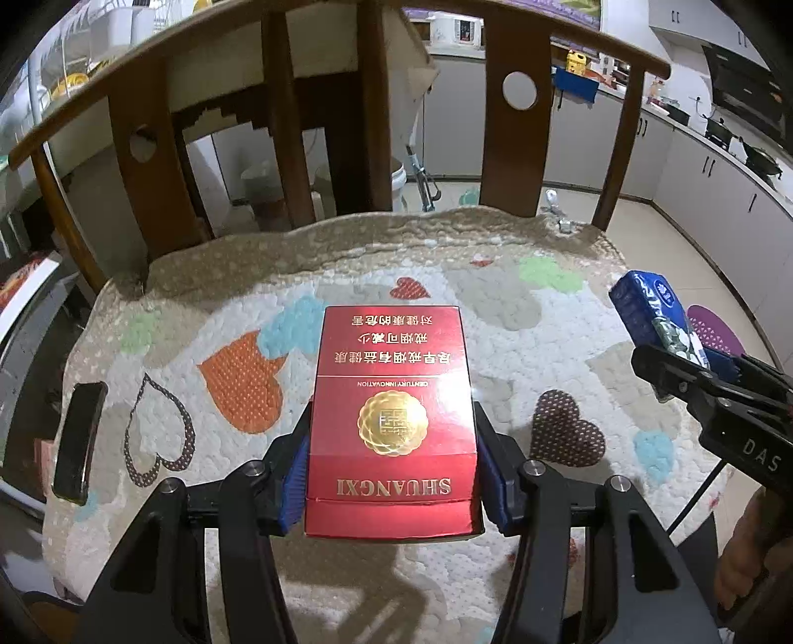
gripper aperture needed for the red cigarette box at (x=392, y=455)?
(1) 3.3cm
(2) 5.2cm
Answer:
2
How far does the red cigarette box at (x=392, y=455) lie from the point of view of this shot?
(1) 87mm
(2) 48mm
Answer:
1
